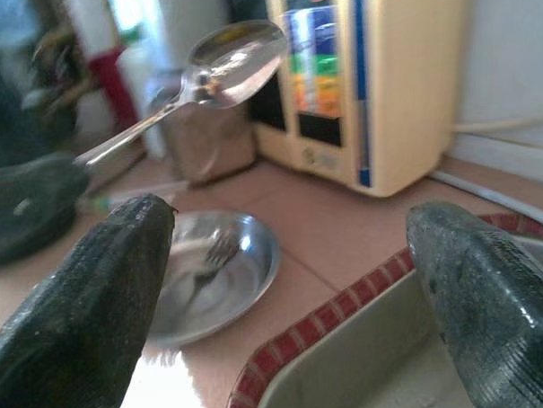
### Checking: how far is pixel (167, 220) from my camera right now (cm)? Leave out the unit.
9.4

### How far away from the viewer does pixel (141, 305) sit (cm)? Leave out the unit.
7.4

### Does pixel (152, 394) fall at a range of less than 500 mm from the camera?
yep

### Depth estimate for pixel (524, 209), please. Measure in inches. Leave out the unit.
13.1

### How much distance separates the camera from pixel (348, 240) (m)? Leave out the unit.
0.344

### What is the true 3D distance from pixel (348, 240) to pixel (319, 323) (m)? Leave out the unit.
0.098

